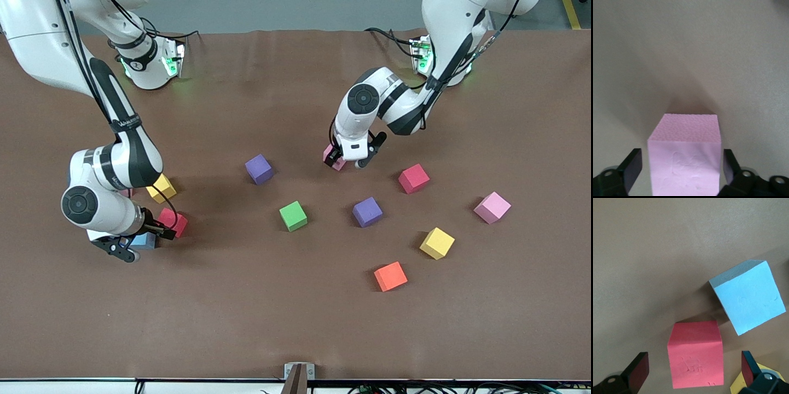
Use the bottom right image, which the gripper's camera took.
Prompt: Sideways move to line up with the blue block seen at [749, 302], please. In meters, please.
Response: 0.06 meters to the right

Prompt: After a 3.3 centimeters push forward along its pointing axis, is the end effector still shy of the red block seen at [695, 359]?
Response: no

